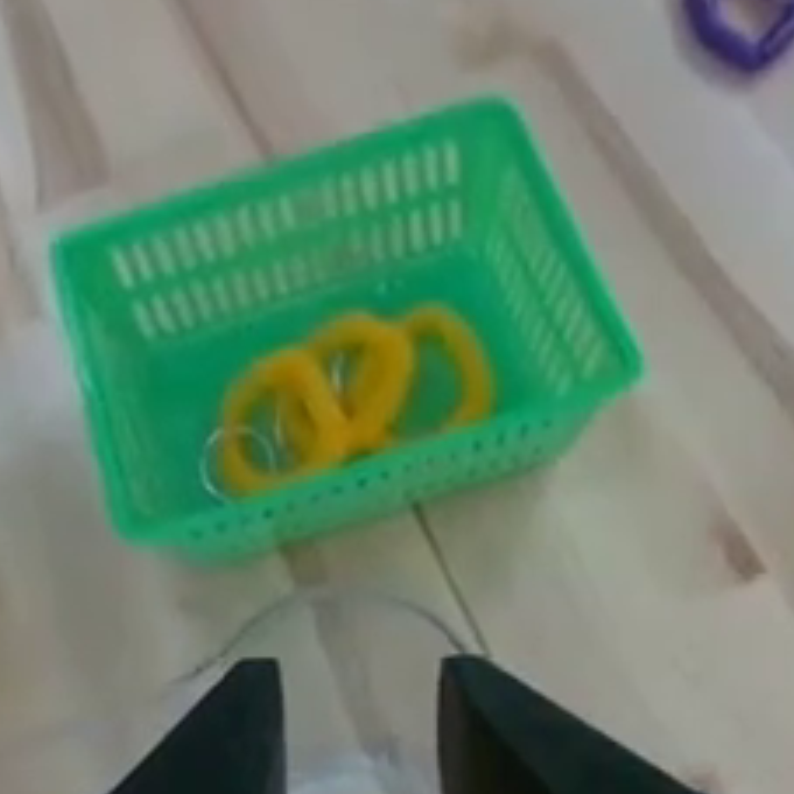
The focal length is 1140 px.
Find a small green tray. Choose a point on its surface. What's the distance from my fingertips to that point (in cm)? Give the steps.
Where the fingertips would meet: at (386, 717), depth ≈ 10.9 cm
Small green tray: at (176, 271), depth ≈ 37.6 cm
Ahead = object depth - fingertip depth = 37.6 - 10.9 = 26.7 cm
Right of the fingertips ≈ -4.3 cm
Down from the fingertips ≈ -10.2 cm
Straight-line distance = sqrt(ahead^2 + right^2 + down^2) = sqrt(26.7^2 + (-4.3)^2 + (-10.2)^2) = 28.9 cm
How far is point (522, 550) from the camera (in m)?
0.355
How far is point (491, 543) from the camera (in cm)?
35.6
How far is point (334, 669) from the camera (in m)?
0.347
